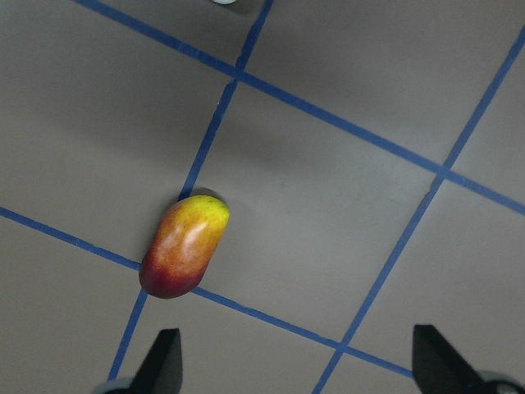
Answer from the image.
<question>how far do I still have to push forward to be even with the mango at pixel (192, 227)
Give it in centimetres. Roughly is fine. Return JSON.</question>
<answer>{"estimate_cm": 20}</answer>
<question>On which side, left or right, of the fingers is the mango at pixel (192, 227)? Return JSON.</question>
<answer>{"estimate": "left"}</answer>
